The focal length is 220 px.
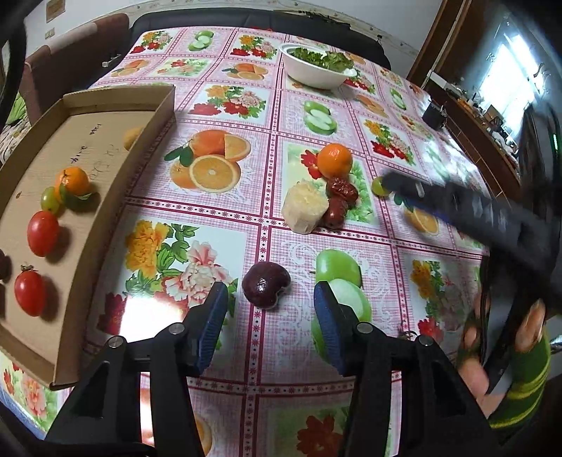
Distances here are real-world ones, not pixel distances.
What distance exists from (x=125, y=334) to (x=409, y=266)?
241 millimetres

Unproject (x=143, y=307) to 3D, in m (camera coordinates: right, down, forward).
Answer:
(-0.083, 0.051, 0.118)

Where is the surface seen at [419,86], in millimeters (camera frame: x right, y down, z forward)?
(1107, -1069, 1046)

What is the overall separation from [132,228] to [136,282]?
44mm

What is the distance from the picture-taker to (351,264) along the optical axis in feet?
0.542

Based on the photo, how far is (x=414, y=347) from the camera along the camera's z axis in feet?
0.202

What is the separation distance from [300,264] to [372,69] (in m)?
0.586

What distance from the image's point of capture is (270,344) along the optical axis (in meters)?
0.124

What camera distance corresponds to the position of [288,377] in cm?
11.4

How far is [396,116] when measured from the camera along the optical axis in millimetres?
359

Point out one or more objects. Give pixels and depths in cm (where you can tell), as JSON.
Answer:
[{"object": "green grape", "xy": [378, 186]}, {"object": "pale sugarcane chunk", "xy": [304, 207], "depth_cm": 15.3}, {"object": "dark cup", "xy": [433, 114], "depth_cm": 37.5}, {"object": "tangerine", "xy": [71, 181]}, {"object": "dark purple plum", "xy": [265, 285], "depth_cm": 12.3}, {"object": "cardboard tray", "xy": [116, 196], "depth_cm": 13.0}]

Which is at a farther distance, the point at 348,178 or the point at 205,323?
the point at 348,178

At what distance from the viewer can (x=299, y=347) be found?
126 millimetres

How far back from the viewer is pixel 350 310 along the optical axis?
0.296ft

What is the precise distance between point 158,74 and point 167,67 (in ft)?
0.122

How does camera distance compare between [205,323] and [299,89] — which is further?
[299,89]

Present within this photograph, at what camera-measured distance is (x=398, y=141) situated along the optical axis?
29.4 cm

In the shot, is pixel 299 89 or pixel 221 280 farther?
pixel 299 89
